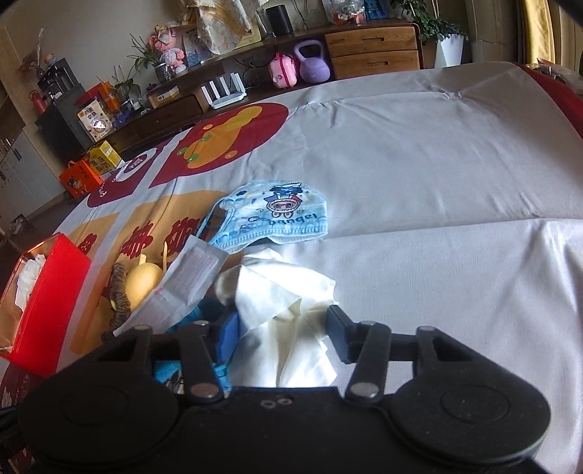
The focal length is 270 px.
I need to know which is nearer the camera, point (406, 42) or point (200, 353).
Point (200, 353)
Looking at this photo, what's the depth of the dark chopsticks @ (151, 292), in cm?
Not found
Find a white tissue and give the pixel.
(288, 292)
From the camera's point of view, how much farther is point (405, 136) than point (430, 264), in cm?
Roughly 10.2 cm
